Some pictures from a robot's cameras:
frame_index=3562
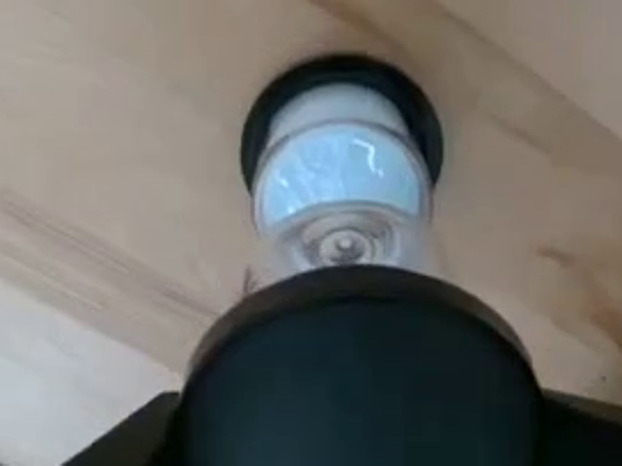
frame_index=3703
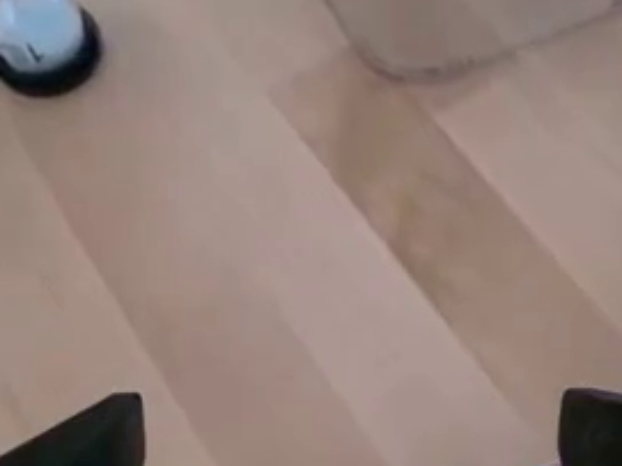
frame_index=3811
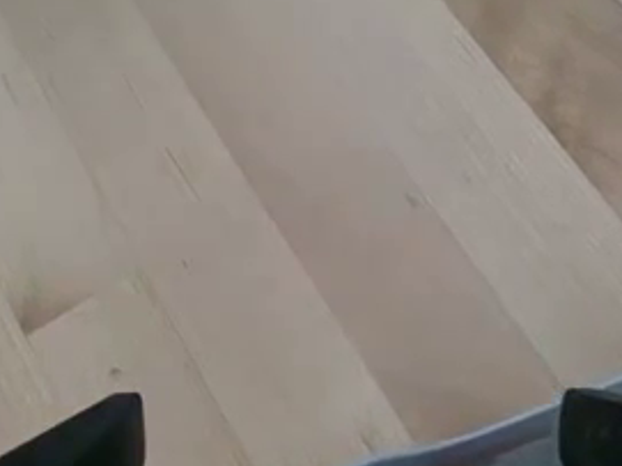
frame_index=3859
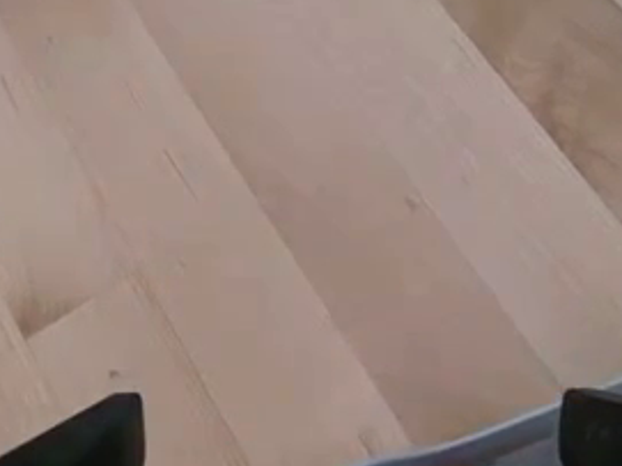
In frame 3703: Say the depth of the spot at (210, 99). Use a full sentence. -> The spot at (210, 99) appears at a camera distance of 30.6cm.
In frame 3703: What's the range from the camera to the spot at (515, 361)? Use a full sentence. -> From the lens, the spot at (515, 361) is about 25.6cm away.
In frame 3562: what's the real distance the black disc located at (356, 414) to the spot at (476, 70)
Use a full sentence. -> The spot at (476, 70) lies at a distance from the black disc located at (356, 414) of about 10.5cm.
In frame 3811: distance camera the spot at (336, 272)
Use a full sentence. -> The spot at (336, 272) appears at a camera distance of 24.8cm.
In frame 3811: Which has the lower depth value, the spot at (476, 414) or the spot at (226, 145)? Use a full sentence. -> Of the two, the spot at (476, 414) and the spot at (226, 145), the one nearest the camera is the spot at (476, 414).
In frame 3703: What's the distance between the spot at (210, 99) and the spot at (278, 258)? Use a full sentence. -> From the spot at (210, 99) to the spot at (278, 258) it is 7.6cm.
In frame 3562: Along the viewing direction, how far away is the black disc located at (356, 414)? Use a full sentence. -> The black disc located at (356, 414) lies at roughly 8.9cm from the camera.
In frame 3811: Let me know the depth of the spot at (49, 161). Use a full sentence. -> The distance from the camera to the spot at (49, 161) is 27.7cm.
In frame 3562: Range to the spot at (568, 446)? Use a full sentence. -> Seen from the camera, the spot at (568, 446) lies at a depth of 8.6cm.
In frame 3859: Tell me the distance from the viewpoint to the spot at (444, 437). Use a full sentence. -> The spot at (444, 437) is at a depth of 22.6cm.
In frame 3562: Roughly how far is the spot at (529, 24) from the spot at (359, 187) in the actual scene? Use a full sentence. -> The distance from the spot at (529, 24) to the spot at (359, 187) is 5.8cm.
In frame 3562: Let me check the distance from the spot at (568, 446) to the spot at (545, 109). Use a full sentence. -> The 3D distance between the spot at (568, 446) and the spot at (545, 109) comes to 10.7cm.
